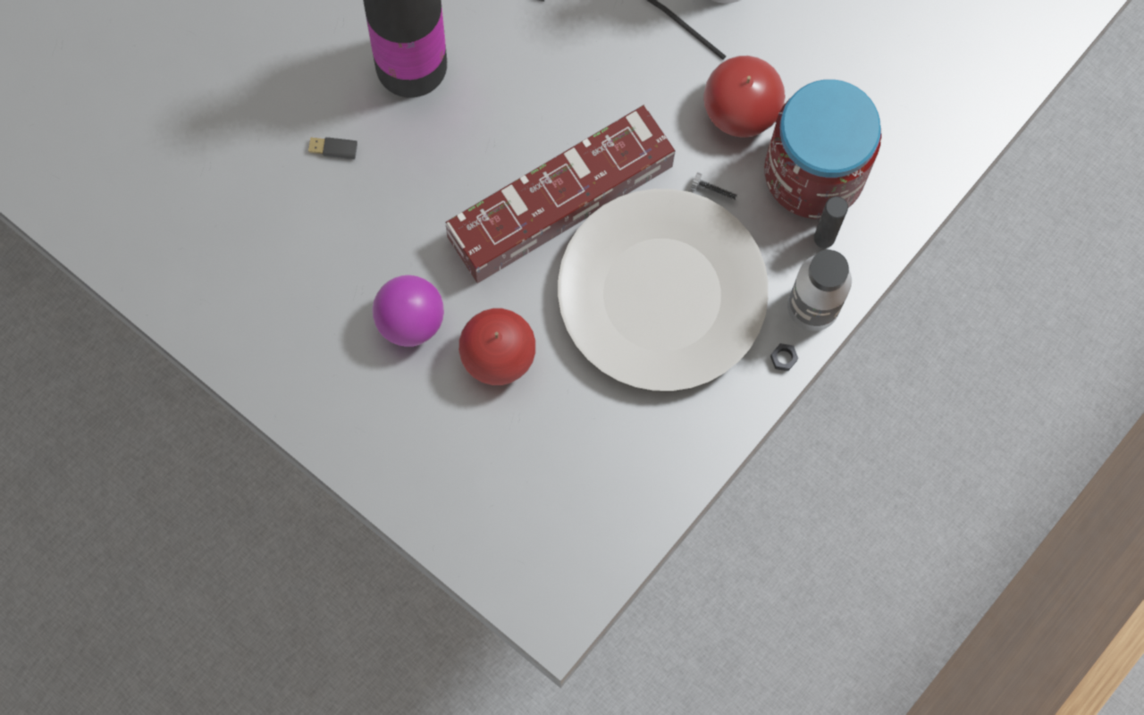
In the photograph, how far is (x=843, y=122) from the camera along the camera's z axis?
1743mm

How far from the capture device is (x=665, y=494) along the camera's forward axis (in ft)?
5.833

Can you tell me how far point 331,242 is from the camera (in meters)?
1.827

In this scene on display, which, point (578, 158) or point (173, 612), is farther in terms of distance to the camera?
point (173, 612)

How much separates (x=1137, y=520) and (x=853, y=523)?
867 millimetres

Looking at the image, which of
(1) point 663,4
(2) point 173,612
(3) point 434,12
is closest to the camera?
(3) point 434,12

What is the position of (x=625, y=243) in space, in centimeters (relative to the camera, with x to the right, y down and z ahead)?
(4.3, -9.2, 182.4)

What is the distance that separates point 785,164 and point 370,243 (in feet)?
1.121

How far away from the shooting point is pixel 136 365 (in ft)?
8.963

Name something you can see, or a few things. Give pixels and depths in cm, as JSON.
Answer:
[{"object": "plate", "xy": [663, 290], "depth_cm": 181.7}, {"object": "bolt", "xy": [710, 187], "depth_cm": 183.5}]

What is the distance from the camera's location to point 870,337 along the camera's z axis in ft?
9.038

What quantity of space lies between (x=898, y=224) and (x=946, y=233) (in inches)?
38.31

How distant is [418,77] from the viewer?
182.0 centimetres

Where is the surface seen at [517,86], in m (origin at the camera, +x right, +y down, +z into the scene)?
(-0.045, -0.224, 1.864)

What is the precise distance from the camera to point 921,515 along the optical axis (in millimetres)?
2699

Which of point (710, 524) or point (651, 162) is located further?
point (710, 524)

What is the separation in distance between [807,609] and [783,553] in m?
0.072

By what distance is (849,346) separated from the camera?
2751 millimetres
